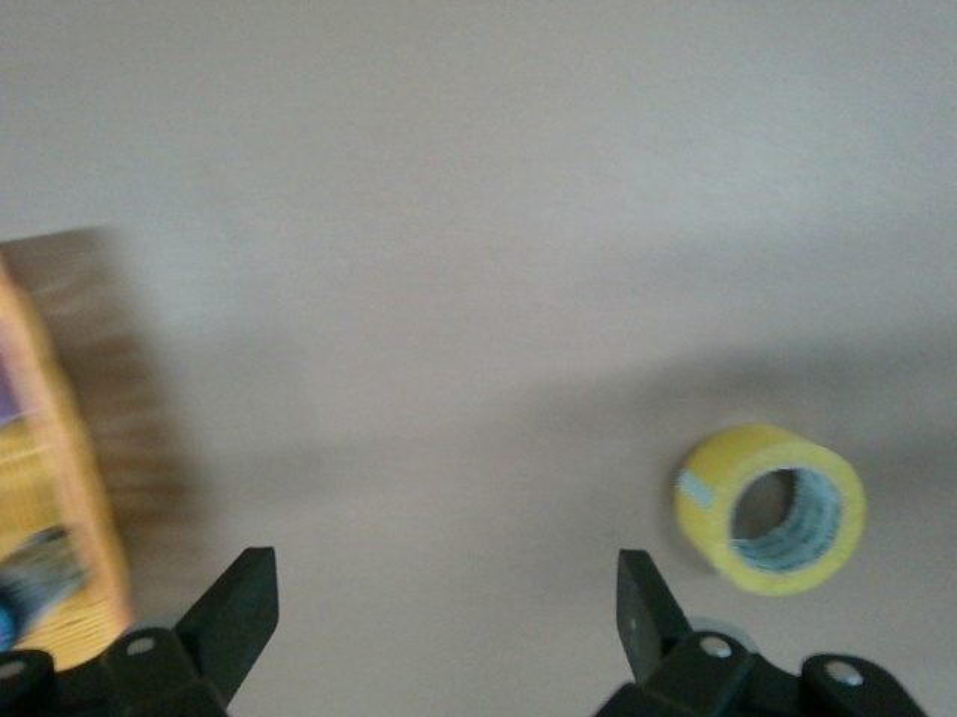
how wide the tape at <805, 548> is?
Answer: 12.2 centimeters.
